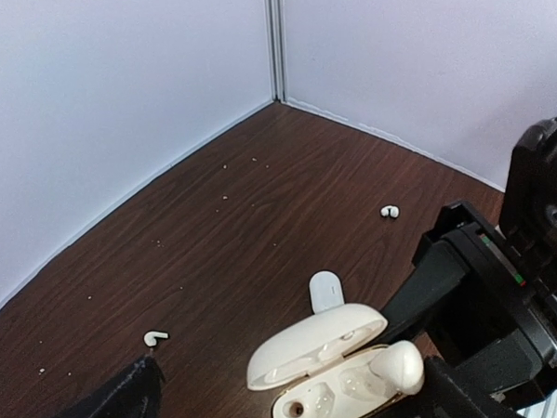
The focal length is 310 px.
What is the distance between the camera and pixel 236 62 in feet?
2.168

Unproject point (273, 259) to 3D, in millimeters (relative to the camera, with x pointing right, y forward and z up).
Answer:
(-7, 440, -72)

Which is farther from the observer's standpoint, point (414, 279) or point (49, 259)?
point (49, 259)

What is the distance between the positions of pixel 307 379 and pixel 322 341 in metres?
0.016

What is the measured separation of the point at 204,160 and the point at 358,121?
1.215 ft

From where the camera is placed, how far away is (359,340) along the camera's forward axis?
3.95 inches

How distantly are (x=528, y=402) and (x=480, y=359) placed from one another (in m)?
0.050

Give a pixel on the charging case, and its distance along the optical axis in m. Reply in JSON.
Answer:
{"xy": [308, 405], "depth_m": 0.093}

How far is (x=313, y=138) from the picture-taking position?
0.645 m

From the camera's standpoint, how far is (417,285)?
111mm

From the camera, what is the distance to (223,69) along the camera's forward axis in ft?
2.096

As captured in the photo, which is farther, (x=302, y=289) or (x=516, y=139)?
(x=516, y=139)

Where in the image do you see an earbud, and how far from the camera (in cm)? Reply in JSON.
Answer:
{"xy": [154, 337], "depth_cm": 36.1}

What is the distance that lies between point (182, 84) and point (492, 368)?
640 millimetres

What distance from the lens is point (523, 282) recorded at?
97 mm

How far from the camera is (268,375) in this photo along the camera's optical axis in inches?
3.80

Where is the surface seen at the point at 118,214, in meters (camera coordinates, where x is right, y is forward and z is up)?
(-0.295, 0.528, -0.008)

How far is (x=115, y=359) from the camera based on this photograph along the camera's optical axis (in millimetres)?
339

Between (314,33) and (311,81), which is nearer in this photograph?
(314,33)
